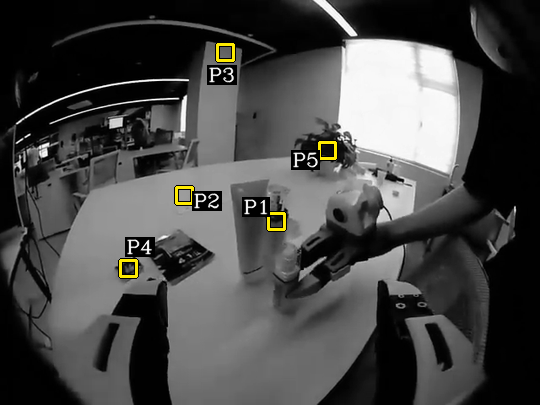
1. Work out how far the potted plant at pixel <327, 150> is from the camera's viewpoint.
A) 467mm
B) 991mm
B) 991mm
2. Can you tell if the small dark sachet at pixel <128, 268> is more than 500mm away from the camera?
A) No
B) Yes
A) No
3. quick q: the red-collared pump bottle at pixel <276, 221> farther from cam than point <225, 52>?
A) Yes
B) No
B) No
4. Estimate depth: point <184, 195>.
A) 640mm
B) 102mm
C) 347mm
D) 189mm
A) 640mm
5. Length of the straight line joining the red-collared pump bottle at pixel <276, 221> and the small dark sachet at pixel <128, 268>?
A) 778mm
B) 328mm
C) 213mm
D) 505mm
B) 328mm
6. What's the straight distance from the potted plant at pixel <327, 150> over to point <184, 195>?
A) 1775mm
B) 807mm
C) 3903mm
B) 807mm
